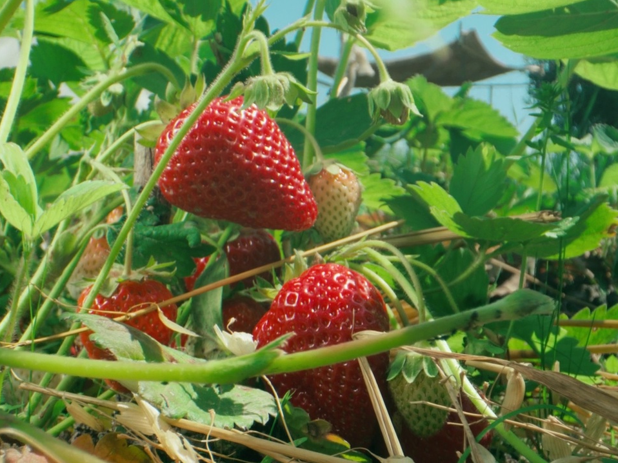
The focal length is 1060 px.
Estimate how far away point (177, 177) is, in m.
0.278
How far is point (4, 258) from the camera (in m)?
0.306
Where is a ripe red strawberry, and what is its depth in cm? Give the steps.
Position in the image: (322, 325)
Edges: (314, 266), (353, 445)
Size in the image = √((353 - 314)² + (445 - 266)²) = 183 px
Actual size ≈ 4.5 cm
Depth = focal length × actual size / size in the image = 1060 × 4.5 / 183 = 26.1 cm
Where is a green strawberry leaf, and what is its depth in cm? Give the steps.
Position in the image: (180, 393)
Edges: (69, 315), (262, 422)
Size in the image = √((262 - 69)² + (422 - 315)²) = 221 px
Actual size ≈ 4.7 cm
Depth = focal length × actual size / size in the image = 1060 × 4.7 / 221 = 22.5 cm
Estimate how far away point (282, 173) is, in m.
0.283
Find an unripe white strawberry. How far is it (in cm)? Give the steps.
Position in the image: (335, 199)
Edges: (333, 163), (338, 238)
Size in the image = √((338 - 333)² + (238 - 163)²) = 75 px
Actual size ≈ 2.2 cm
Depth = focal length × actual size / size in the image = 1060 × 2.2 / 75 = 31.1 cm
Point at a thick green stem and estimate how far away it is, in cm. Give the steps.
Position in the image: (416, 331)
Edges: (265, 371), (550, 299)
Size in the image = √((550 - 265)² + (371 - 299)²) = 294 px
Actual size ≈ 5.0 cm
Depth = focal length × actual size / size in the image = 1060 × 5.0 / 294 = 18.0 cm
